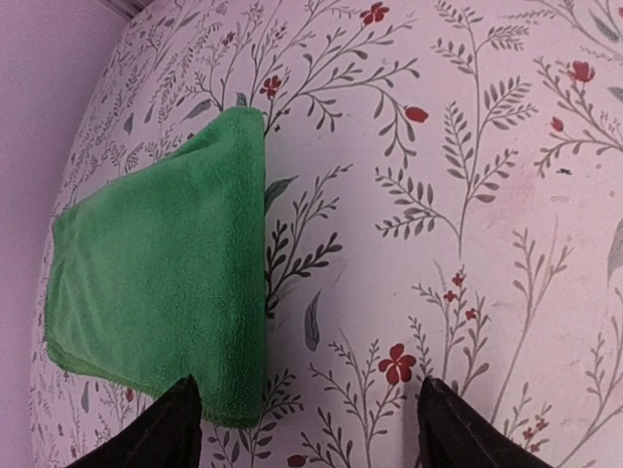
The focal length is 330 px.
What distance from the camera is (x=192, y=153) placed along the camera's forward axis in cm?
16.5

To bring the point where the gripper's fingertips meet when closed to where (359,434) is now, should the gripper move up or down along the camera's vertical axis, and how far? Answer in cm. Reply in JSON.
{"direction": "down", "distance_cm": 2.7}

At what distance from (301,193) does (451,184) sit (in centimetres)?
6.7

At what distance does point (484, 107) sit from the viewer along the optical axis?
0.117 metres

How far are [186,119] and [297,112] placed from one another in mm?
103

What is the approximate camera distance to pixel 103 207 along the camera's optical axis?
0.213 metres

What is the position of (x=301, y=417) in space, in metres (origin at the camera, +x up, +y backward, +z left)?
(-0.078, -0.123, 0.003)

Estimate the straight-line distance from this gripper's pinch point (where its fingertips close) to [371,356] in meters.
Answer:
0.033

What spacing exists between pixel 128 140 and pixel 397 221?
264mm

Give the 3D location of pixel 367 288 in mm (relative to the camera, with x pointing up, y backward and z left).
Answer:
(-23, -125, -23)

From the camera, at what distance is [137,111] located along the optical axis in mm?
280

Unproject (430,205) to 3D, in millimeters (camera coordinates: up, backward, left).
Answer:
(9, -120, -46)

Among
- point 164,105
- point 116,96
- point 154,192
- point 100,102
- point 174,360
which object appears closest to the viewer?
point 174,360

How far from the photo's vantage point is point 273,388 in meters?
0.134

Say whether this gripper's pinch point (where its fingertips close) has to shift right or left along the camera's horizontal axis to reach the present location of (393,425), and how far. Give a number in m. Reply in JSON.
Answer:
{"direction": "right", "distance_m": 0.031}

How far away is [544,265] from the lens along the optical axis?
9.3 cm

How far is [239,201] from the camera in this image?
0.482ft

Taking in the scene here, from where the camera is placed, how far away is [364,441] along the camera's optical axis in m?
0.108

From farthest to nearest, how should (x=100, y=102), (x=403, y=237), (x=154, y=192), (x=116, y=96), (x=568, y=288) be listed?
(x=100, y=102) > (x=116, y=96) > (x=154, y=192) > (x=403, y=237) > (x=568, y=288)

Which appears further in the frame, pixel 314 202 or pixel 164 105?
pixel 164 105

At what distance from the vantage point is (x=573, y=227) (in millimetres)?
90

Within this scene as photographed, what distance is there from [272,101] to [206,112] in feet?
0.193

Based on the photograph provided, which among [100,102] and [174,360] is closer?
[174,360]

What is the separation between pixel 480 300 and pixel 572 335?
0.120 ft

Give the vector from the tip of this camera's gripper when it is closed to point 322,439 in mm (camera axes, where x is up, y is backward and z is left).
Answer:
(-33, -22, -5)

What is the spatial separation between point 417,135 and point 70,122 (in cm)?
51.3

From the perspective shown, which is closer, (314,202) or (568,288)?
(568,288)
